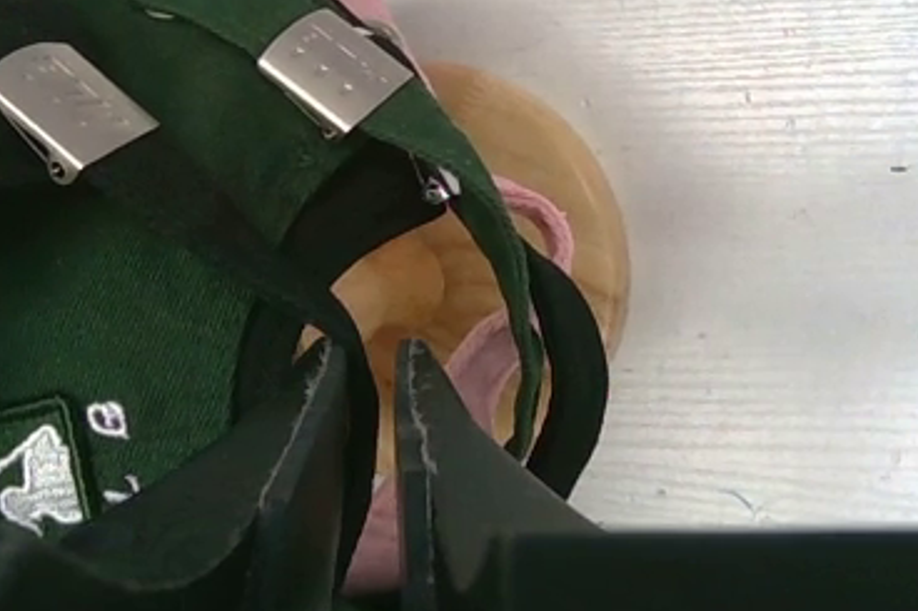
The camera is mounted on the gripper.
Only counting the approach direction, the metal buckle at 53,96 is forward of the fingertip plane by 2.6 centimeters.
The gap between the jaw tips and the dark green strap at 225,1 is about 6.8 centimeters.
Measured sideways from the fingers, the position of the metal buckle at 53,96 is 4.6 centimeters left.
